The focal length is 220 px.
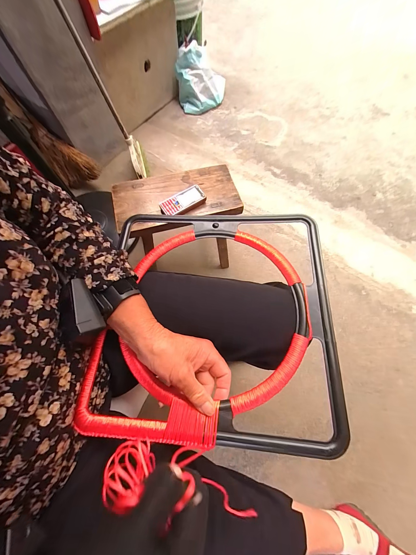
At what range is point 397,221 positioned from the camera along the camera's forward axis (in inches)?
40.73

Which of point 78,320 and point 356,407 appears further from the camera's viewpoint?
point 356,407

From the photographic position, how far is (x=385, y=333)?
81.5 cm

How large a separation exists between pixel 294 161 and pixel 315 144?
0.480 ft

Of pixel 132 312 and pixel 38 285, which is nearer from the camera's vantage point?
pixel 38 285

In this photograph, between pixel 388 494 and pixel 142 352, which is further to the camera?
pixel 388 494

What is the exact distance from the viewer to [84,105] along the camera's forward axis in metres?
0.905

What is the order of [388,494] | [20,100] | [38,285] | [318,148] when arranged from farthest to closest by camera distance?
[318,148] → [20,100] → [388,494] → [38,285]

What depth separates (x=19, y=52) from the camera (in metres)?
0.641

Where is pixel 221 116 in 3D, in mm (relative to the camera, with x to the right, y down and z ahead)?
(86, -1030, 1424)

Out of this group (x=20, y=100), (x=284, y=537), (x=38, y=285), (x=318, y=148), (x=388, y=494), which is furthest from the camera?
(x=318, y=148)

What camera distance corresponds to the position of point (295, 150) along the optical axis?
124.4cm

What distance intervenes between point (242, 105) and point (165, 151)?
24.03 inches

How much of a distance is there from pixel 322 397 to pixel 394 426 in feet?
0.753

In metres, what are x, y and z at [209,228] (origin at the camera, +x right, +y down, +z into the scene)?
(0.002, -0.084, 0.384)

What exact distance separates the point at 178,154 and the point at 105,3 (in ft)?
1.940

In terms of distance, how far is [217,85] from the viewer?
1.370 meters

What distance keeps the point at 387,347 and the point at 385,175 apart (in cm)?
88.4

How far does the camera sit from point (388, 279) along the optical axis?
89.3cm

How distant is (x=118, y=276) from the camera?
285 mm

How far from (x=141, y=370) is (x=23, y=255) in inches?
7.43

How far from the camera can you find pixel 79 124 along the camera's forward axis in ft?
2.850

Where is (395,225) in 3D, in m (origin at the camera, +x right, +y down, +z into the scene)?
(0.862, -0.238, 1.022)
